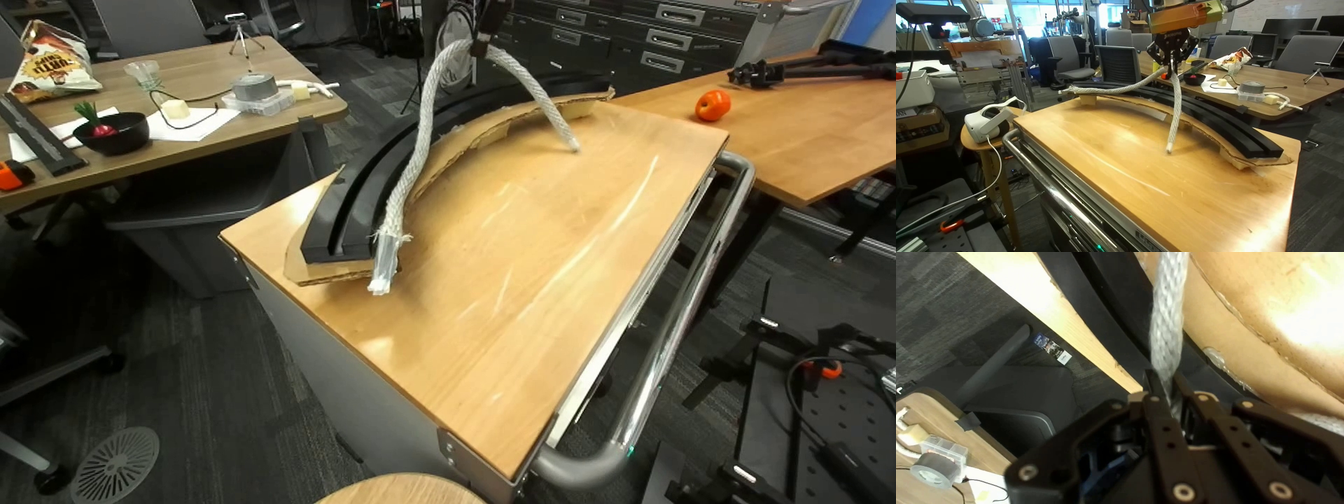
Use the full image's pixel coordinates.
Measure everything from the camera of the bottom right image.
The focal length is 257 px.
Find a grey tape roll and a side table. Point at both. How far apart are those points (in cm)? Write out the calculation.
Grey tape roll: pixel (938, 461), depth ≈ 73.2 cm
Side table: pixel (936, 416), depth ≈ 70.1 cm
Gap across the image ≈ 13.4 cm
Depth gap = 73.2 − 70.1 = 3.1 cm
Distance = √(gap across the image² + depth gap²) = √(13.4² + 3.1²) = 13.8 cm
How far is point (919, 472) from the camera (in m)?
0.730
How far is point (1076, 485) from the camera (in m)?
0.084
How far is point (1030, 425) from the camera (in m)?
1.039
